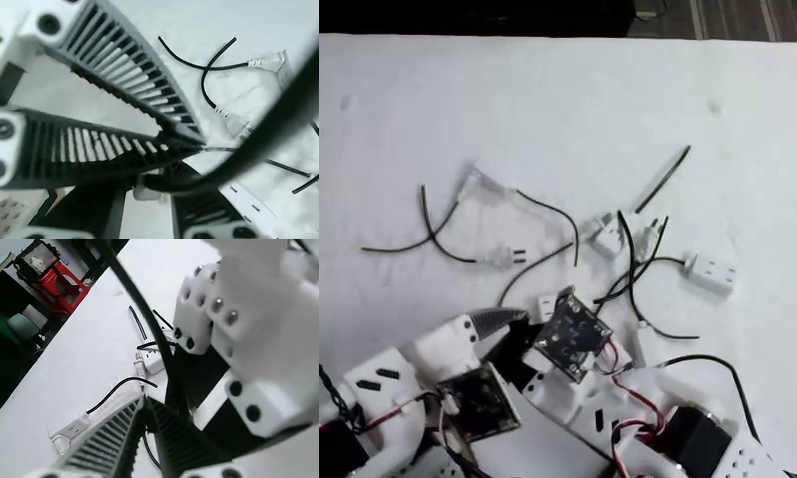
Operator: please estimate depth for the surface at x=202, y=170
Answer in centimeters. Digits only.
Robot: 24.6
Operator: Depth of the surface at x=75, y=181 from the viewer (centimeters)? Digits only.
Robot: 8.0
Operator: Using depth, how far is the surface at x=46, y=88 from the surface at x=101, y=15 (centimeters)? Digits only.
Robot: 24.4
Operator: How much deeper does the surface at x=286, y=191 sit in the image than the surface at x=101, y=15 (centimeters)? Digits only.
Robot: 17.3
